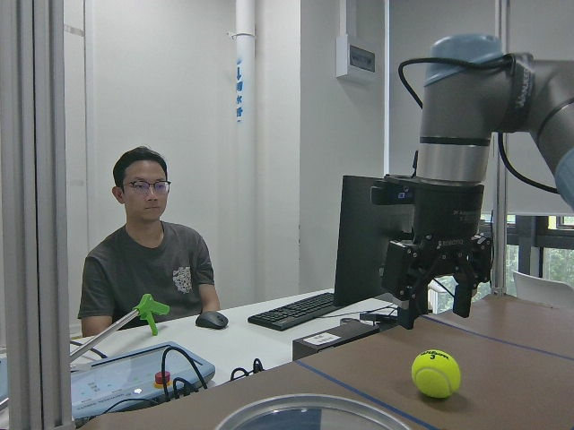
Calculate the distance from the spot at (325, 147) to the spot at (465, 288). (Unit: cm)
~206 cm
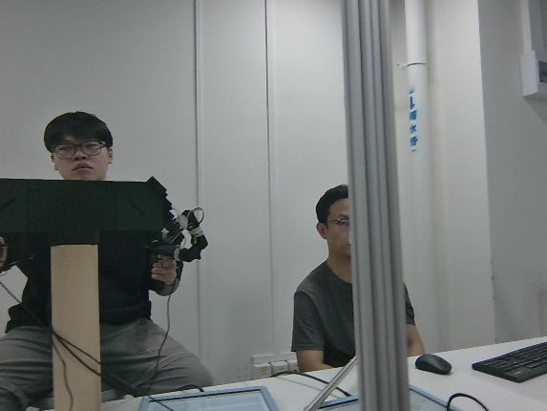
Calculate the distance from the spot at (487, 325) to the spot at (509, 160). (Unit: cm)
~89 cm
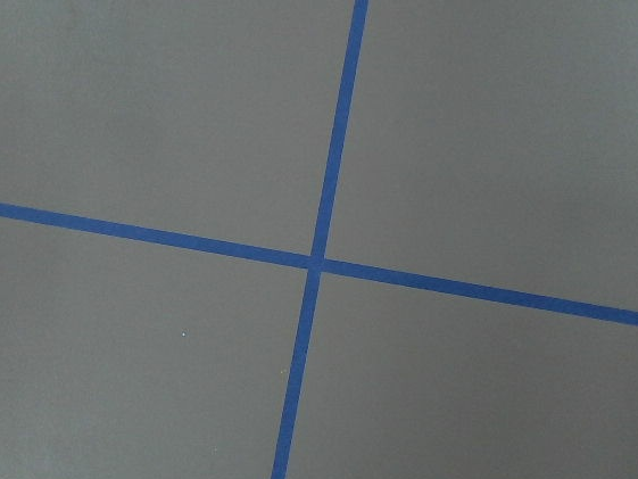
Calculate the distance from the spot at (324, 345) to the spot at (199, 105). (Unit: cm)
~20 cm
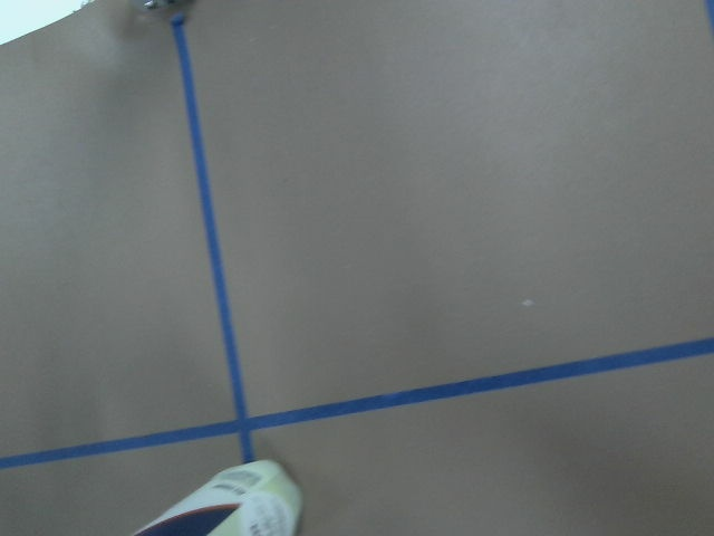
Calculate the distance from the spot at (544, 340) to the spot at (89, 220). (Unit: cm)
~40 cm
